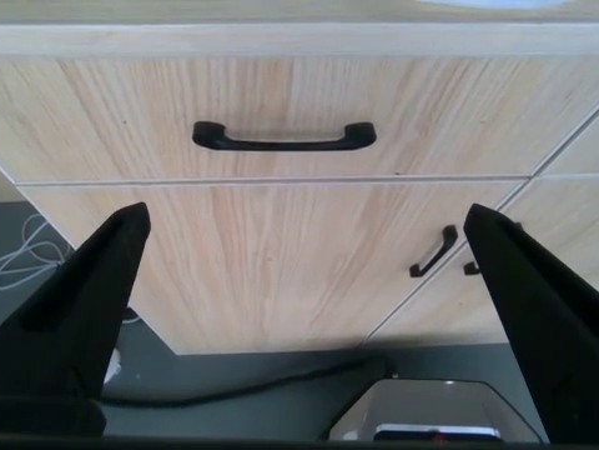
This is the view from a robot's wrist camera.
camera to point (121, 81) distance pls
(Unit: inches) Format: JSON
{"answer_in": 9.7}
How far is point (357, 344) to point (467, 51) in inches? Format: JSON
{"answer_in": 30.0}
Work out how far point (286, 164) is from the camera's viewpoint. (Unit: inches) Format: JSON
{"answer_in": 13.1}
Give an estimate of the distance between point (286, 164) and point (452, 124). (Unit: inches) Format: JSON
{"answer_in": 4.9}
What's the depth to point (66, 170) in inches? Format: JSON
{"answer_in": 12.5}
